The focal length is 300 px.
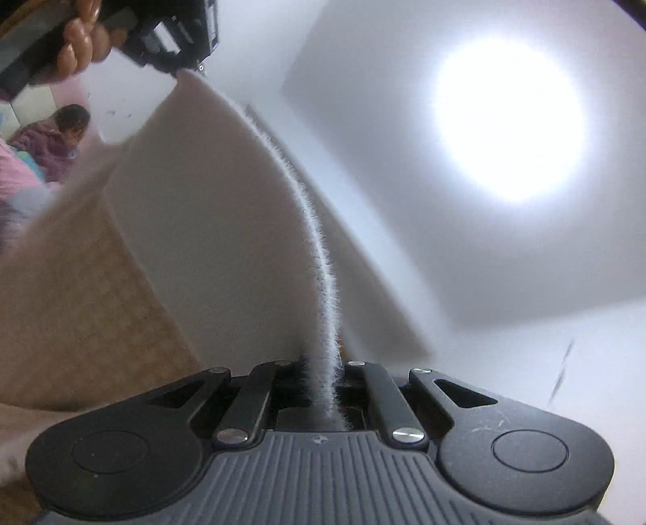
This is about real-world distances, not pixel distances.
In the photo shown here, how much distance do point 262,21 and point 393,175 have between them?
149.8 centimetres

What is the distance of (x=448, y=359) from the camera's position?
87.53 inches

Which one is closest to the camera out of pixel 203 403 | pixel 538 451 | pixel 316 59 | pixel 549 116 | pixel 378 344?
pixel 538 451

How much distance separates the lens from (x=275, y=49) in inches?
71.14

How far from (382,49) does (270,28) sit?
30.88 inches

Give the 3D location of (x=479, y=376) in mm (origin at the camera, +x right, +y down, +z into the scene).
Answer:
(1066, 686, 1759)

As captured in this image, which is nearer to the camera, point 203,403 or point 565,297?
point 203,403

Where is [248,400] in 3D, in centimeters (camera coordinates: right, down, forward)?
(-2.0, 3.4, 7.5)

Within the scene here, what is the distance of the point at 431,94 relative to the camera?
1.55m

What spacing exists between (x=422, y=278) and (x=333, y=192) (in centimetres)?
104.1

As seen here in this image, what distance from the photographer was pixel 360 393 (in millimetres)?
91

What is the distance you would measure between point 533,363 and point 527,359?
0.07 meters

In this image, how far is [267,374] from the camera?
0.305 ft

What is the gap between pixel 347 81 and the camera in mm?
1886

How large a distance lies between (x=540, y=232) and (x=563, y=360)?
0.80 m

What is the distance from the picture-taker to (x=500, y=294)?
1.98m

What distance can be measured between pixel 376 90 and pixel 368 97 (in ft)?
0.30

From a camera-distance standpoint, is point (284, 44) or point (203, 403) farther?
point (284, 44)

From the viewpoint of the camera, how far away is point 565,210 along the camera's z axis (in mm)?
1316

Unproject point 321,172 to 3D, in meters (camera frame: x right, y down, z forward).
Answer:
(-0.008, -0.853, 2.384)

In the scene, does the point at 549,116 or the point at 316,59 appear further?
the point at 316,59

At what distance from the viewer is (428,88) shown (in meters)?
1.53

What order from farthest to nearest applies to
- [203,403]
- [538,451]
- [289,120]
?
[289,120]
[203,403]
[538,451]
